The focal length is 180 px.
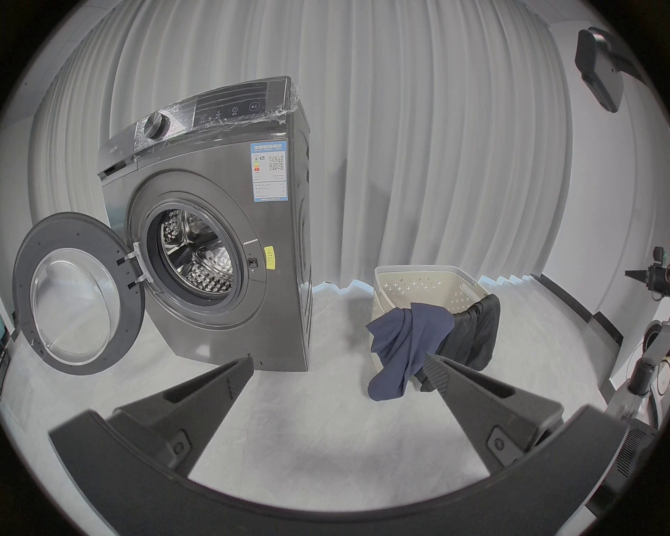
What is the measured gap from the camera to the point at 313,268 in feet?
3.403

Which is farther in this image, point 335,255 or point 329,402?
point 335,255

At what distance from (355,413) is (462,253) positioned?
1.098 m

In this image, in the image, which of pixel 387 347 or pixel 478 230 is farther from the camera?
pixel 478 230

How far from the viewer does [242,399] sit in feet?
1.661

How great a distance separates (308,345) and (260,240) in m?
0.471

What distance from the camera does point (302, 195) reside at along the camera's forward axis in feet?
1.490

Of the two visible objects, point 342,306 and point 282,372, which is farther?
point 342,306

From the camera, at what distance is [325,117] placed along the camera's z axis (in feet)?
2.339

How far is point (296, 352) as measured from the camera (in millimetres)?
549

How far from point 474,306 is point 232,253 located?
2.198 feet

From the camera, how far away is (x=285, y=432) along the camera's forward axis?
427 mm

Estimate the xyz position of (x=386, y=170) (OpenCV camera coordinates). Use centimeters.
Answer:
(25.2, -47.5, 80.9)

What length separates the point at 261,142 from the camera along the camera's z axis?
273 millimetres

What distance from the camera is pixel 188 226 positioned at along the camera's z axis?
0.641 metres

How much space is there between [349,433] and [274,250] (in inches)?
22.69

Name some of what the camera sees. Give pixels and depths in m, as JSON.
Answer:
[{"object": "steel drum", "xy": [192, 252], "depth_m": 0.661}]

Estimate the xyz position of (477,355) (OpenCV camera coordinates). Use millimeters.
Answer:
(461, 287, 460)
